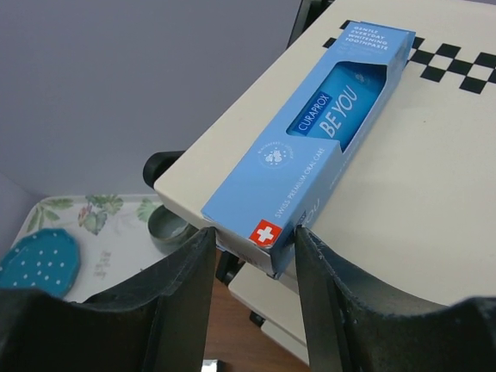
Input: Lateral offset, tool tip to the blue toothpaste located at (328, 128)?
a) left: 3.8 cm
b) right: 3.8 cm
Output: b
Input: find the forward offset of the blue toothpaste located at (328, 128) from the fingertips along the approach axis
a) 1.7 cm
b) 3.1 cm
c) 0.9 cm
d) 5.5 cm
Output: d
